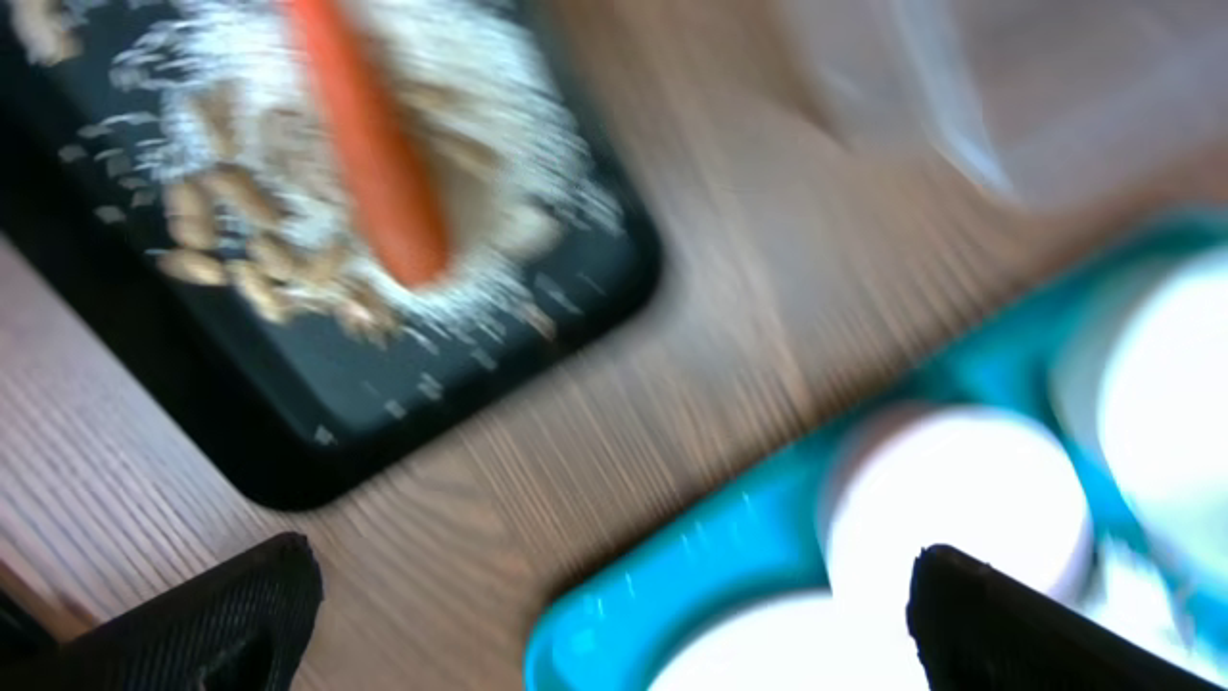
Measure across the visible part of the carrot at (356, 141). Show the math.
True size: about 2.3 cm
Edges: (333, 149), (401, 127)
Apparent size = sqrt((401 - 333)^2 + (149 - 127)^2) = 71 px
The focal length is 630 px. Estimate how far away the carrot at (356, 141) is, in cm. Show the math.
Depth = focal length * true size / apparent size = 630 * 2.3 / 71 = 20.4 cm
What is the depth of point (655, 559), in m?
0.311
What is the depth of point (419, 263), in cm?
21.6
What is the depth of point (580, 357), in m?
0.277
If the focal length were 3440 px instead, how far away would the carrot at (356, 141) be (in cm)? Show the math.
Depth = focal length * true size / apparent size = 3440 * 2.3 / 71 = 111.4 cm
